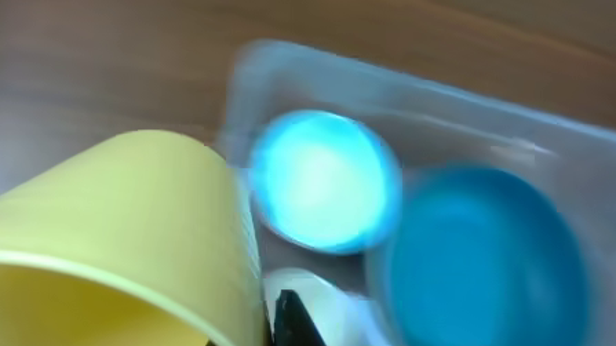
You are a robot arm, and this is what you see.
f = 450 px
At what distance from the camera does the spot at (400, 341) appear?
15 inches.
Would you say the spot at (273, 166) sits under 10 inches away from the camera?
No.
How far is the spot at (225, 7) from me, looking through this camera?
19 inches.
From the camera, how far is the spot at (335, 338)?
16 inches.
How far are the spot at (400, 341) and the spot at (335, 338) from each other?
2 inches.
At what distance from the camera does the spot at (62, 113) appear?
16 inches.
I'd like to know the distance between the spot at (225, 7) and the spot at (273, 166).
8 inches.
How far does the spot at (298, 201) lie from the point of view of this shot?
16 inches.
